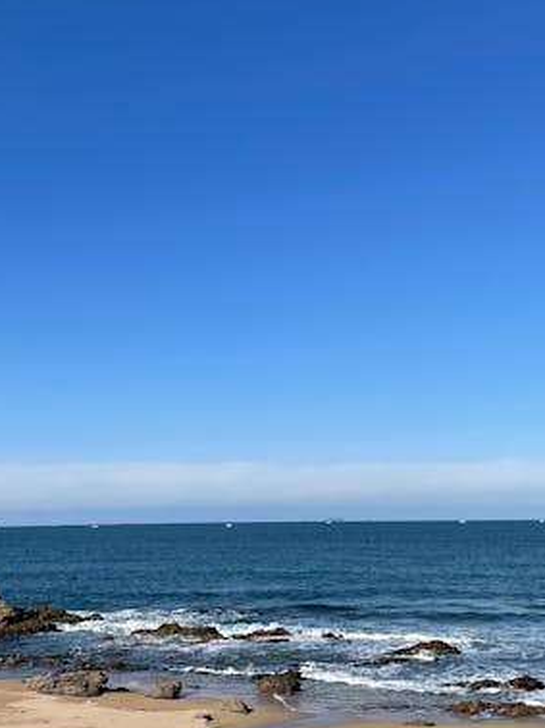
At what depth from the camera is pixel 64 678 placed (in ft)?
132

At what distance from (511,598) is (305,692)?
4275 cm

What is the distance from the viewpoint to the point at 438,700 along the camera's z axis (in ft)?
127

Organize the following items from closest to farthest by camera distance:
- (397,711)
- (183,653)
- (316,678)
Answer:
1. (397,711)
2. (316,678)
3. (183,653)

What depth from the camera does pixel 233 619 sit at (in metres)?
64.9

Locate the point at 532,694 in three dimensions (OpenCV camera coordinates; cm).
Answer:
(1086, 1382, 3954)

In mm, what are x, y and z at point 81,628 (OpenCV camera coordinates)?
(-12926, 17774, 61189)

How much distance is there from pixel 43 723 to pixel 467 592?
56390 mm

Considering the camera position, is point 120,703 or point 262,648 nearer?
point 120,703

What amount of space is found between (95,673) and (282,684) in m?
8.38

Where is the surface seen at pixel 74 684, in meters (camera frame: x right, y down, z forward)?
(-8.60, 13.75, 39.30)

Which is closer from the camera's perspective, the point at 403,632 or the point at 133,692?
the point at 133,692

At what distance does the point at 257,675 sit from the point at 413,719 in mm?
10494

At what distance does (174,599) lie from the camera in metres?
79.4

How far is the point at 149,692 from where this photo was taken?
39508 millimetres

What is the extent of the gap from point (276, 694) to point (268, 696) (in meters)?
0.45

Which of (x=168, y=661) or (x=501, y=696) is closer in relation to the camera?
(x=501, y=696)

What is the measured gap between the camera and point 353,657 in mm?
48755

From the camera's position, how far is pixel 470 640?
54529mm

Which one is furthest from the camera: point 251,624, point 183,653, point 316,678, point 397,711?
point 251,624

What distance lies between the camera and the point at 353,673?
44.5m

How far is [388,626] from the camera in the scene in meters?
60.5

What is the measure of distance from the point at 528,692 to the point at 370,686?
668 cm
